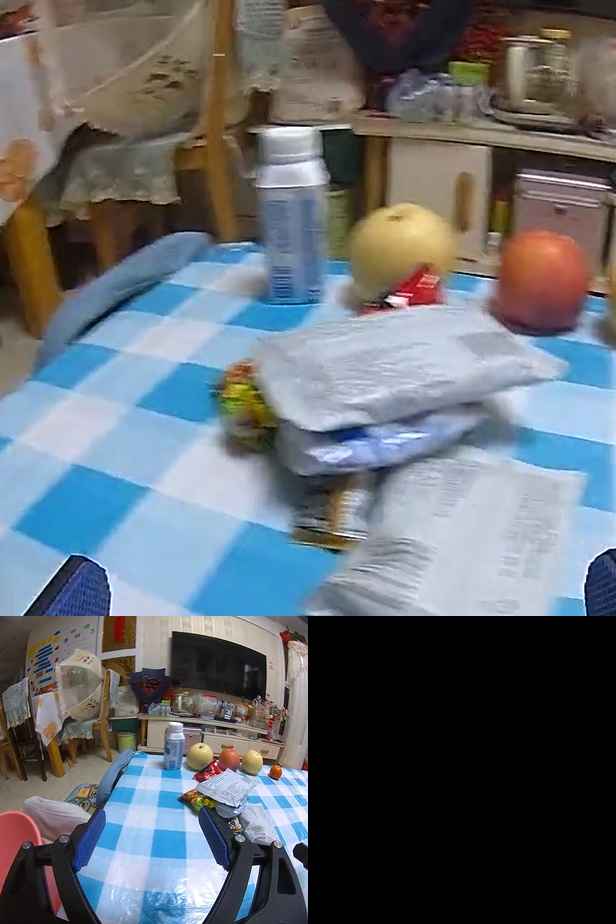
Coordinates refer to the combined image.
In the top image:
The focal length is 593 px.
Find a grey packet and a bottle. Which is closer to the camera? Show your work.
Grey packet: at (465, 577), depth ≈ 21.0 cm
Bottle: at (293, 220), depth ≈ 42.1 cm
Comparison: 21.0 < 42.1
Closer: grey packet
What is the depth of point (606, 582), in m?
0.102
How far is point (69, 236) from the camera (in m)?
1.629
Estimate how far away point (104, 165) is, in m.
1.361
